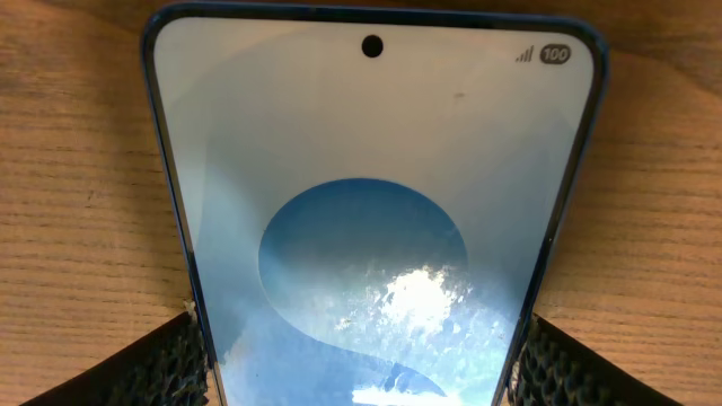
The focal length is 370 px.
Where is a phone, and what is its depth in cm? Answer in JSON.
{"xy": [372, 169], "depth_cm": 6.6}
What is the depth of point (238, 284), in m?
0.077
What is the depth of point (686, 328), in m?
0.094
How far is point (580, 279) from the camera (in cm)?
8.7
